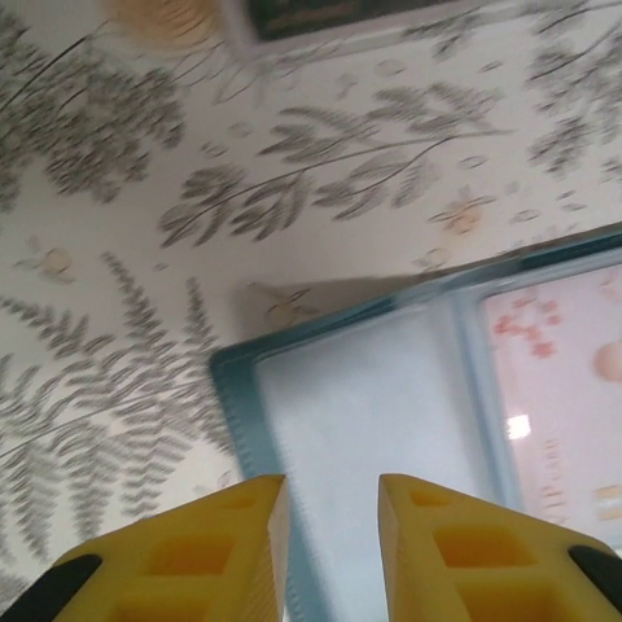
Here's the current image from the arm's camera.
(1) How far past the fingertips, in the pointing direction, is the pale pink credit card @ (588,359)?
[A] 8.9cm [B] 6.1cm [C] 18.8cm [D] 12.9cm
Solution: B
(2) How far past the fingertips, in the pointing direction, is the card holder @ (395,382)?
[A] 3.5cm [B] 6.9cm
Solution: B
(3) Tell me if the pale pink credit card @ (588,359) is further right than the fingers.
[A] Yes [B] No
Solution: A
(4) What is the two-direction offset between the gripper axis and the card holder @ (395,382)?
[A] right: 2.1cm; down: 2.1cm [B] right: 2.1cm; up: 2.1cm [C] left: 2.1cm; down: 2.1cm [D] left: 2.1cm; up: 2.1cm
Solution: A
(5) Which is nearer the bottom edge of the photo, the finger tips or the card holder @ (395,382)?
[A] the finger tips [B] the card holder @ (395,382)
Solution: A
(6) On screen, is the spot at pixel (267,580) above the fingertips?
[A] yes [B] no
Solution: B
